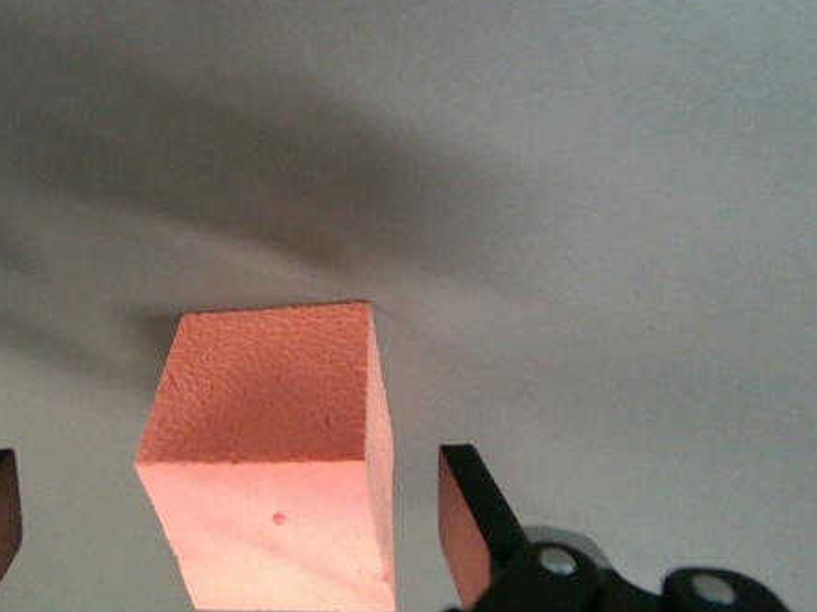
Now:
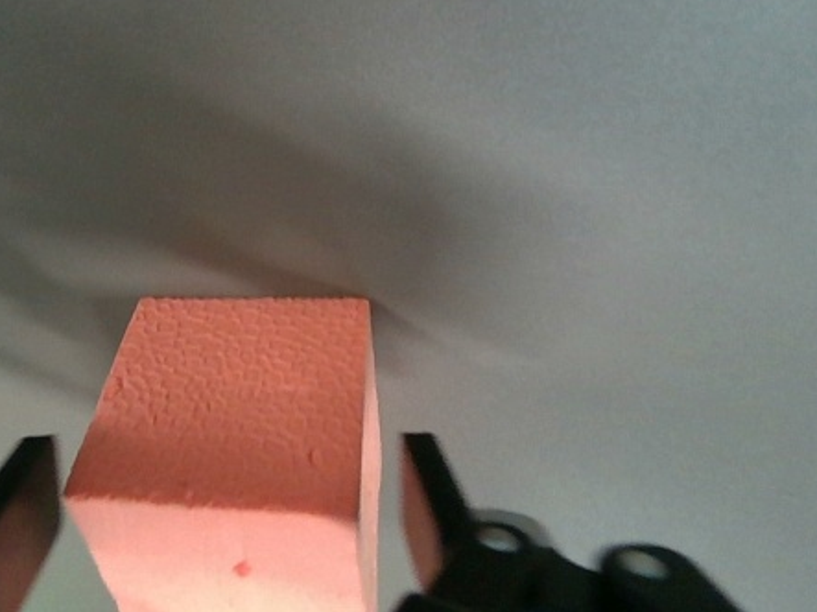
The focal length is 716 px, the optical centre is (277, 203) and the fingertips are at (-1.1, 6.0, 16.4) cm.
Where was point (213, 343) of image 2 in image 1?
[245, 344]
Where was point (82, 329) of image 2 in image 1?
[137, 342]
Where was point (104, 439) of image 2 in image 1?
[162, 420]
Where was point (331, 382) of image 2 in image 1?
[341, 366]
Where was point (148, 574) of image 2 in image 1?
[203, 528]
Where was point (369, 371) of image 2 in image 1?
[373, 357]
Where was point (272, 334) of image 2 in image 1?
[292, 334]
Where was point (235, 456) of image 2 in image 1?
[268, 425]
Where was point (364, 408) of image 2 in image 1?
[369, 384]
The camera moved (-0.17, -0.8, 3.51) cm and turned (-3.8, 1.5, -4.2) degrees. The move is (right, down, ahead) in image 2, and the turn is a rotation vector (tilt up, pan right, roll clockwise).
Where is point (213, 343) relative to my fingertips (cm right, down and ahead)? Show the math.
Match in image 1: (245, 344)
Lens distortion: small
Without the rotation = (245, 344) rotated by (3.8, -1.5, 4.2) degrees = (218, 292)
Parallax in y = 292 − 343 = -51 px
Pixels from centre = 292 − 203 = 89 px
Depth = (focal length × move down − pixels from centre × move ahead) ÷ parallax = (716 × (-0.8) − 89 × 3.51) ÷ (-51) = (-572.8 − 312.39) ÷ (-51) = -885.19 ÷ (-51) = 17.4 cm
Right of the camera = (x − centre x) × depth ÷ focal length = (213 − 277) × 17.4 ÷ 716 = -1.6 cm
Down from the camera = (y − centre y) × depth ÷ focal length = (343 − 203) × 17.4 ÷ 716 = 3.4 cm
From the fingertips = (right, down, depth) − fingertips = (-1.6, 3.4, 17.4) − (-1.1, 6.0, 16.4) = (-0.5, -2.6, 1.0) cm
Between the fingers? no
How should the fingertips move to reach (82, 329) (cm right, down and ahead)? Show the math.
Match in image 1: (137, 342)
Lens distortion: small
Without the rotation = (137, 342) rotated by (3.8, -1.5, 4.2) degrees = (111, 283)
Parallax in y = 283 − 329 = -46 px
Pixels from centre = 283 − 203 = 80 px
Depth = (focal length × move down − pixels from centre × move ahead) ÷ parallax = (716 × (-0.8) − 80 × 3.51) ÷ (-46) = (-572.8 − 280.8) ÷ (-46) = -853.6 ÷ (-46) = 18.6 cm
Right of the camera = (x − centre x) × depth ÷ focal length = (82 − 277) × 18.6 ÷ 716 = -5.1 cm
Down from the camera = (y − centre y) × depth ÷ focal length = (329 − 203) × 18.6 ÷ 716 = 3.3 cm
From the fingertips = (right, down, depth) − fingertips = (-5.1, 3.3, 18.6) − (-1.1, 6.0, 16.4) = (-4.0, -2.7, 2.2) cm
Between the fingers? no
